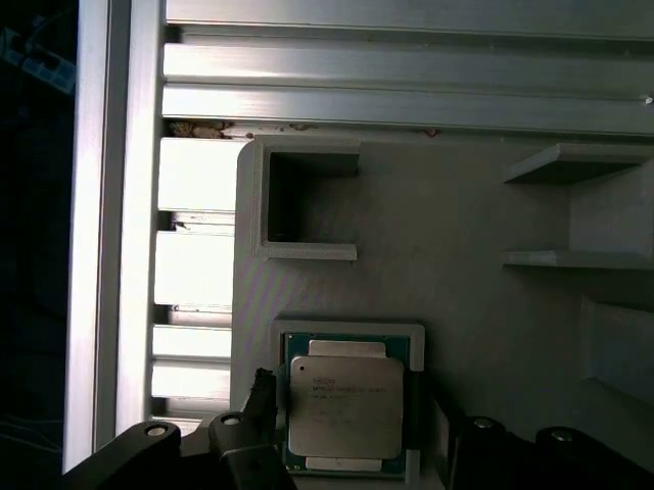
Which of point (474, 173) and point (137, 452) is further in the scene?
point (474, 173)

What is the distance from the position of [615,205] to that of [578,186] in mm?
21

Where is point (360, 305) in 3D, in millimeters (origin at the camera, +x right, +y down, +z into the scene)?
(14, 21, 163)

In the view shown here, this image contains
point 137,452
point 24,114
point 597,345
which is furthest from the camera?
point 24,114

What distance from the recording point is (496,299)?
16.2cm

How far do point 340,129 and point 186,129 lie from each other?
6.6cm

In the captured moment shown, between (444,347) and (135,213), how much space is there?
14.0 centimetres

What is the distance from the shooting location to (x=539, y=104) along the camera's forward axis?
0.552 feet

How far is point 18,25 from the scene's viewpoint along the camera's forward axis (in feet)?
3.27

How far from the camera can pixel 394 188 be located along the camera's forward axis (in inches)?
6.39

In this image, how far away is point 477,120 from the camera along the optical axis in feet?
0.55

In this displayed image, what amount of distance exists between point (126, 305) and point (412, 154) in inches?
5.32

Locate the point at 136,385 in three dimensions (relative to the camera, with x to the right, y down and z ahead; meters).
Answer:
(-0.080, 0.057, 0.172)

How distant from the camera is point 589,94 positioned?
16.8 centimetres

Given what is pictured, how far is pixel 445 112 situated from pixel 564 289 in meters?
0.09

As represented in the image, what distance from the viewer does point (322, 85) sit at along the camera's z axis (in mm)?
170

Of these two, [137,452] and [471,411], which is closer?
[137,452]

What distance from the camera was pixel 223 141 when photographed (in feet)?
0.56

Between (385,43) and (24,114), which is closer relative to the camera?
(385,43)

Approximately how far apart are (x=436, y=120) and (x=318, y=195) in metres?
0.06

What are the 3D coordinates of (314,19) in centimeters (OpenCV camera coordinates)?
(-0.4, -9.8, 16.9)

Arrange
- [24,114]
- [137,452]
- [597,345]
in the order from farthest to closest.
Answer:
[24,114] > [597,345] > [137,452]

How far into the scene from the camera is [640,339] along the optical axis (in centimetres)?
13.4
